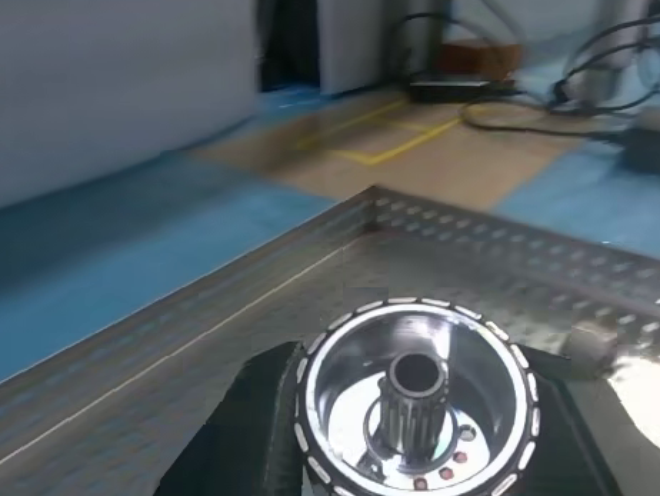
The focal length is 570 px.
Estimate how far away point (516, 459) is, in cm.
7.8
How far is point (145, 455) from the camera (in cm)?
29.3
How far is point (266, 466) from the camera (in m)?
0.068
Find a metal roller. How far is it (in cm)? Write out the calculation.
Pixel: (417, 413)
Endpoints: (295, 427), (539, 427)
Size in pixels = 539 - 295 = 244 px
Actual size ~ 3.5 cm
Depth = focal length * actual size / size in pixels = 570 * 3.5 / 244 = 8.2 cm
